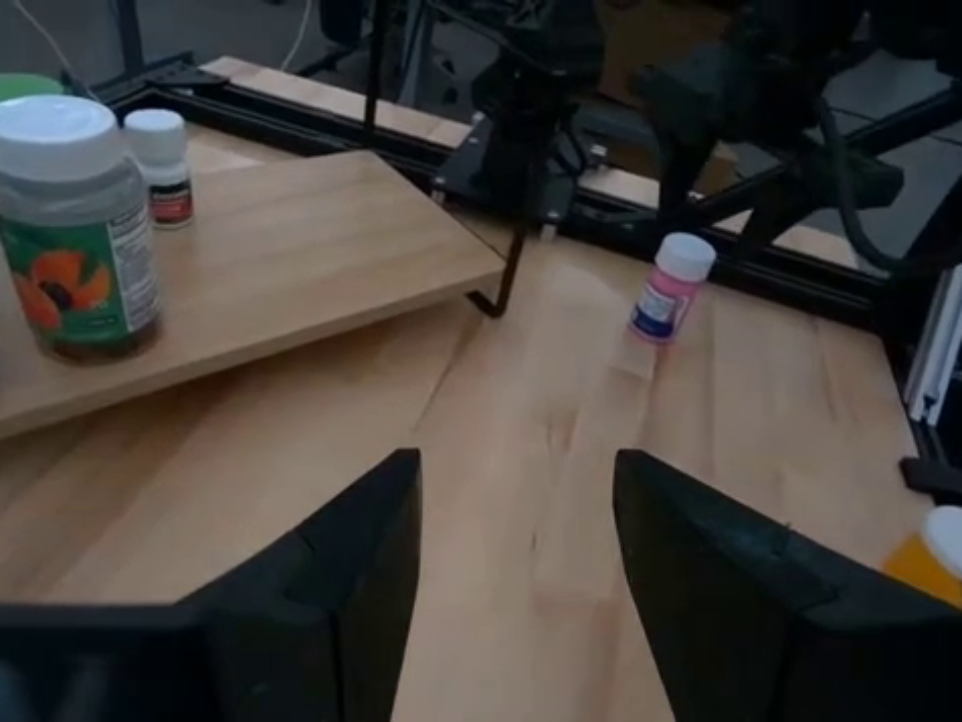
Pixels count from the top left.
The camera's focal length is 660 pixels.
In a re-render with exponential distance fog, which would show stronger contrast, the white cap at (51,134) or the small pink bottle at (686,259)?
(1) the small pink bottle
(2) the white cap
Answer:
(2)
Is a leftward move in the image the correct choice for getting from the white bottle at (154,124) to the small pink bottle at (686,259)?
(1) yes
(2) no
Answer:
(2)
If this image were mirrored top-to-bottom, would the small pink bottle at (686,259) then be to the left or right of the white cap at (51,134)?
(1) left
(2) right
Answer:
(2)
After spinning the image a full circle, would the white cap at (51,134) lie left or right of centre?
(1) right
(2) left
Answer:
(2)
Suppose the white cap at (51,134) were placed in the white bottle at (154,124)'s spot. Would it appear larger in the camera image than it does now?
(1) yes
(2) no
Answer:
(2)
